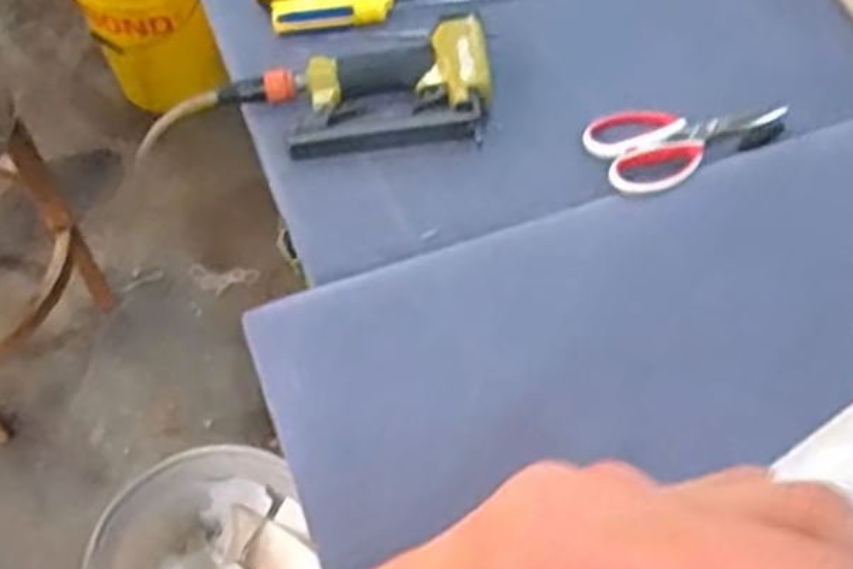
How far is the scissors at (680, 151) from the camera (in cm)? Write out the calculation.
Edge pixels: (580, 136), (785, 129)
Real size parallel to the image plane ≈ 18.8 cm
Size in the image = sqrt((785 - 580)^2 + (136 - 129)^2) = 205 px
Focal length ≈ 1030 px
Depth = focal length * real size / size in the image = 1030 * 18.8 / 205 = 94.5 cm
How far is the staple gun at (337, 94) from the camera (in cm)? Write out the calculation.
Edge pixels: (217, 101), (482, 21)
Real size parallel to the image plane ≈ 26.2 cm
Size in the image = sqrt((482 - 217)^2 + (101 - 21)^2) = 277 px
Depth = focal length * real size / size in the image = 1030 * 26.2 / 277 = 97.4 cm
